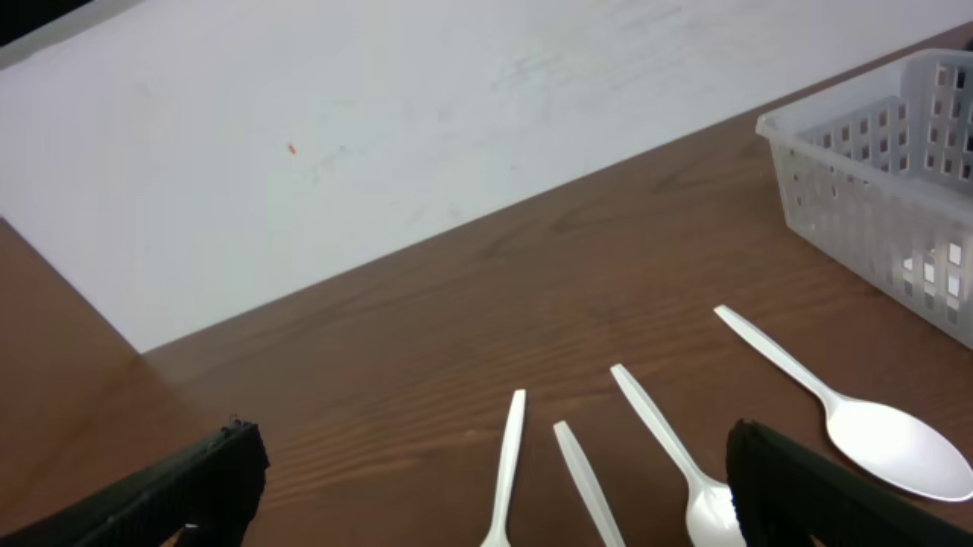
Was the camera aimed too far left to have the white perforated basket at (870, 139) centred?
A. yes
B. no
Answer: A.
If the spoon at (890, 442) were moved slightly rightward in the frame, would it get farther from the white plastic utensil at (583, 473) in the image?
A. yes
B. no
Answer: A.
If a robot sorting these two by position mixed up its rule and ordered them left-to-right instead of right-to-left, which comes first, the white plastic utensil at (583, 473) or the spoon at (890, 442)?
A. the spoon
B. the white plastic utensil
Answer: B.
